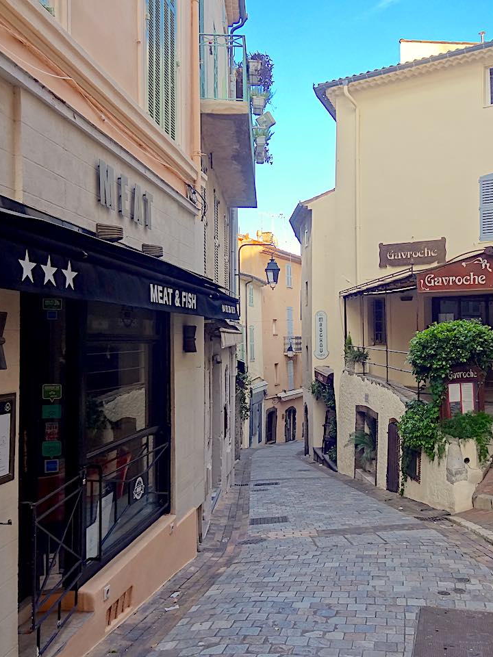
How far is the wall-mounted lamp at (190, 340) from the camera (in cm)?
813.3
